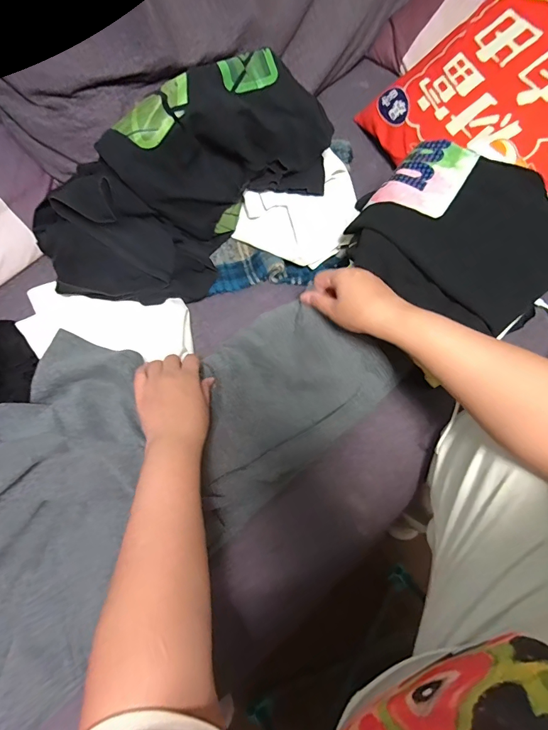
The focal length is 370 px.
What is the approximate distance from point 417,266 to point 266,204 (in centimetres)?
26.9

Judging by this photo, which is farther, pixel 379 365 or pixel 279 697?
pixel 279 697

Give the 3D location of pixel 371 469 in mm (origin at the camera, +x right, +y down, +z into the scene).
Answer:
(138, 148, 530)

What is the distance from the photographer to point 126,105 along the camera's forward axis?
1.795ft

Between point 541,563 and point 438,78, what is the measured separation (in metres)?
0.696

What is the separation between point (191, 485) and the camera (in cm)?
36.3

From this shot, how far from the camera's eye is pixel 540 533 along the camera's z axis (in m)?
0.364

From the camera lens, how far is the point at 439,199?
0.472 metres

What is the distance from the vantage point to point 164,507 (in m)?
0.327

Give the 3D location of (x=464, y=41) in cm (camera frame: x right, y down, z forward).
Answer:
(30.1, -51.0, 59.1)

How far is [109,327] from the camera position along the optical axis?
54.7 cm

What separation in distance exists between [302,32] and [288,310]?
50.6 centimetres

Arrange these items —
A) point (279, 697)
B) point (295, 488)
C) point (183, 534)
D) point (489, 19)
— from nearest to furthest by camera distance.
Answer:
point (183, 534)
point (295, 488)
point (489, 19)
point (279, 697)

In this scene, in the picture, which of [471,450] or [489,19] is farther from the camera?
[489,19]

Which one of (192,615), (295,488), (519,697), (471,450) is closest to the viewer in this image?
(519,697)

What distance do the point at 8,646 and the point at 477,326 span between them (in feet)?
2.128

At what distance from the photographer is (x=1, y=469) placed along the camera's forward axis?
403 mm

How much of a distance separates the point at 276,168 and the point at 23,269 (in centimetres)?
40.8

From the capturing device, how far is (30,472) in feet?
1.433

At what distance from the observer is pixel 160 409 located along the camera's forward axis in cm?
42.1

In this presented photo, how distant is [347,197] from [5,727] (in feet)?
2.561

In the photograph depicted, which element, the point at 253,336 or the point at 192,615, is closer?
the point at 192,615

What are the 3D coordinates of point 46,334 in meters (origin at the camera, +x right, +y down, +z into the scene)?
(-0.321, -0.043, 0.528)
